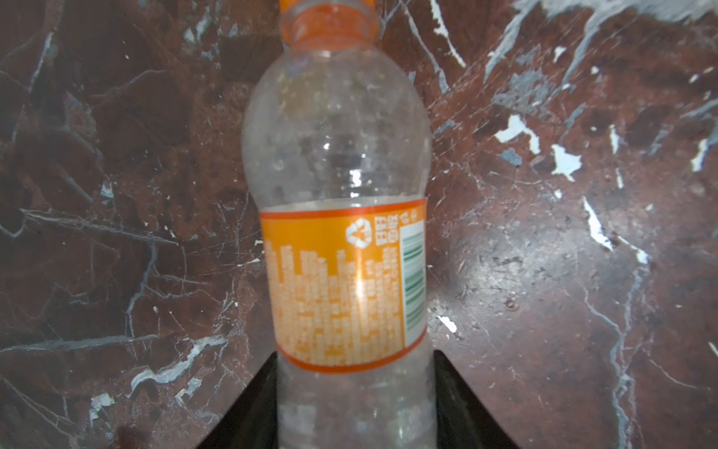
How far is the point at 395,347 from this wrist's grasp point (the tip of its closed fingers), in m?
0.03

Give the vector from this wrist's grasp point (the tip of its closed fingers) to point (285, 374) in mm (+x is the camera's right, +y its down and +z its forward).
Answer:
(-20, -9, -20)

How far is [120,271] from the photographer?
6.88 inches

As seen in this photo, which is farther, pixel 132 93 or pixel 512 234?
pixel 132 93

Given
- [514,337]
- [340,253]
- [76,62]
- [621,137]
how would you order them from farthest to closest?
[76,62] > [514,337] > [621,137] > [340,253]

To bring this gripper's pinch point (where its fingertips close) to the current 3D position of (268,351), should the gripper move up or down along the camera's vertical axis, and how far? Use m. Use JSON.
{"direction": "down", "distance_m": 0.025}

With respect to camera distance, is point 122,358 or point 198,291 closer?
point 198,291

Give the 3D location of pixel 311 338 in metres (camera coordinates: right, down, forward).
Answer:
(-0.012, 0.029, 0.068)

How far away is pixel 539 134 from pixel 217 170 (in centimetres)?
15.4

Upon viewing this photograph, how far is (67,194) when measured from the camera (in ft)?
0.56

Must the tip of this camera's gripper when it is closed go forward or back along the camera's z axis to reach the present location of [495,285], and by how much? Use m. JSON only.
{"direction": "forward", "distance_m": 0.023}

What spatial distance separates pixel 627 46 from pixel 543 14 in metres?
0.03

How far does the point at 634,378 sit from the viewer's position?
0.11 meters

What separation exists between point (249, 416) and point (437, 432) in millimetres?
57

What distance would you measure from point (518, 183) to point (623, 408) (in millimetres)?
110

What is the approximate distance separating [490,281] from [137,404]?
28.3 centimetres

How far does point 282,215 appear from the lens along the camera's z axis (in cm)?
6.9

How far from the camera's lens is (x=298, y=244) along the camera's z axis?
67 millimetres

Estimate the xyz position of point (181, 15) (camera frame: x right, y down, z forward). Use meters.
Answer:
(-0.086, -0.095, 0.123)

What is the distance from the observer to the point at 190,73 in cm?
12.9

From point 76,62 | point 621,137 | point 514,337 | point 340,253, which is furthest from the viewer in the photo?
point 76,62

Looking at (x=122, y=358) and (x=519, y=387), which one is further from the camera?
(x=122, y=358)

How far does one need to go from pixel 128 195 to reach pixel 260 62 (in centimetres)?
11.8

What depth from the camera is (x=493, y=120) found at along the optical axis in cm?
10.2

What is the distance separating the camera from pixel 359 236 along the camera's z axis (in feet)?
0.21

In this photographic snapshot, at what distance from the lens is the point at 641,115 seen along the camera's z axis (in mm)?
91

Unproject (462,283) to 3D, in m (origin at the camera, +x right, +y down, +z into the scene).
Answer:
(0.050, 0.027, 0.120)
